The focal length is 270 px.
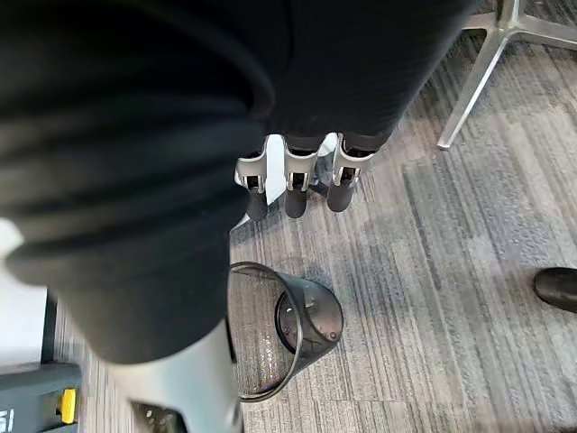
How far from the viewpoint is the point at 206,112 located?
5.0 centimetres

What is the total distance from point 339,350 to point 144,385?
59.7 centimetres

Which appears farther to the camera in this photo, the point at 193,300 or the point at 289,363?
the point at 289,363

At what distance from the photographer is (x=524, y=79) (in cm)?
50.0

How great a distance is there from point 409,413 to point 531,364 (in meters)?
0.231

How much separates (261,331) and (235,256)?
0.224 meters

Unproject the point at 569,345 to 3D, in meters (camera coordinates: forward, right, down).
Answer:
(0.430, 0.470, 0.193)

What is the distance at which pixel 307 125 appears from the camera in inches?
2.94

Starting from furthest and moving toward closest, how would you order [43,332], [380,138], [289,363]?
[43,332] > [289,363] > [380,138]

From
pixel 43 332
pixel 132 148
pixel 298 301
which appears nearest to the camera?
pixel 132 148

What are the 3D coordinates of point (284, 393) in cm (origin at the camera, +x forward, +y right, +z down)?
(67.9, 1.1, 41.4)

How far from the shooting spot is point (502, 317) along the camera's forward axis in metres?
0.482

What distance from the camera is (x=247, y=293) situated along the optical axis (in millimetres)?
768

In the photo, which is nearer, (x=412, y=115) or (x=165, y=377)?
(x=165, y=377)

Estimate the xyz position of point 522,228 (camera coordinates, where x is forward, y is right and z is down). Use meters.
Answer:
(0.484, 0.434, 0.003)

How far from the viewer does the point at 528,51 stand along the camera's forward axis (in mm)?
497

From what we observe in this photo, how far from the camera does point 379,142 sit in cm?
10.7

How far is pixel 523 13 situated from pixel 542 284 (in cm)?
45.6

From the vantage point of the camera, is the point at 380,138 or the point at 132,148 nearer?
the point at 132,148

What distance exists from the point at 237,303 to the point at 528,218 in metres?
0.680

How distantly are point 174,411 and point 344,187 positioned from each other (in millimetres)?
129

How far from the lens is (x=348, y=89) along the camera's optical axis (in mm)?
62

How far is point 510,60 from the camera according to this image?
51.2 cm
